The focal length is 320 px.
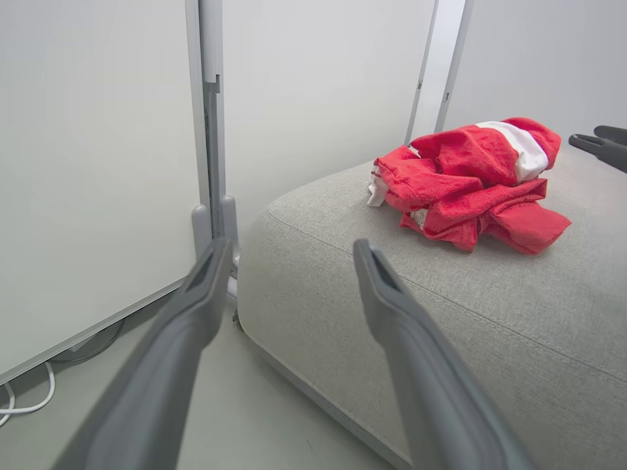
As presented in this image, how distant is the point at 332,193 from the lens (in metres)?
0.490

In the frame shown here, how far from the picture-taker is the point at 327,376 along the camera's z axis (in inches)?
17.01

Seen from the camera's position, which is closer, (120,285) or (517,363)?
(517,363)

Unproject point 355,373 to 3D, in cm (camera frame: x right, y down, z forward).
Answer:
(5.1, 16.9, 39.3)

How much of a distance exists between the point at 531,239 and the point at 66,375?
768 millimetres

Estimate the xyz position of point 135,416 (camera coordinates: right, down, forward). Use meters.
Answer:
(-0.031, 0.031, 0.054)

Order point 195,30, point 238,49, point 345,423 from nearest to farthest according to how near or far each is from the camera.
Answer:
point 345,423 → point 195,30 → point 238,49

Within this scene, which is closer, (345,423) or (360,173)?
(345,423)

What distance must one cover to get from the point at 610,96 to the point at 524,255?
3.011ft

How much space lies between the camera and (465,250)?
1.172ft

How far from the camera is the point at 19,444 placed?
0.460 m

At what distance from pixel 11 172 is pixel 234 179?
40.9cm

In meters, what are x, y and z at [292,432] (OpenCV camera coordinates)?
(-0.034, 0.324, 0.525)

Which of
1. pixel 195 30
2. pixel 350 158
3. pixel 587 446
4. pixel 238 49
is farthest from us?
pixel 350 158

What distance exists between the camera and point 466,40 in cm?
109.0

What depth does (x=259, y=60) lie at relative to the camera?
670 mm

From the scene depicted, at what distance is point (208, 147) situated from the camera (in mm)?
663

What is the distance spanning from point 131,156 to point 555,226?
0.610 m

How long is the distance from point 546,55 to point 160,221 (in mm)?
1186

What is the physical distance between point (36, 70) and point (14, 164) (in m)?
0.128

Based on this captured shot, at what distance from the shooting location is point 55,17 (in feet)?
1.245

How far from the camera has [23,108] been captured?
387 millimetres

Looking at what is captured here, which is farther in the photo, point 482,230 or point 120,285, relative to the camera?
point 120,285
